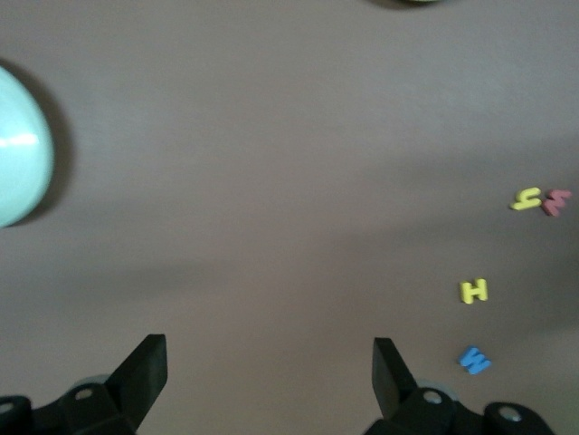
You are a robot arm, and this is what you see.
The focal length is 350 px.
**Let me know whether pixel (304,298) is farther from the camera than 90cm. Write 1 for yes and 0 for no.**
0

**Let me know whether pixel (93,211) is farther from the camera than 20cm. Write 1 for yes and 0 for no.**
1

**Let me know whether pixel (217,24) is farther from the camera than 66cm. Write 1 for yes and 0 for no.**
0

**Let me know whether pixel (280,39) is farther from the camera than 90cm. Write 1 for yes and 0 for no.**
0

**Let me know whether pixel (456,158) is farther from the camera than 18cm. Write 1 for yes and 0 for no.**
1

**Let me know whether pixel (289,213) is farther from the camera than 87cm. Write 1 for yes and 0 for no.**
0

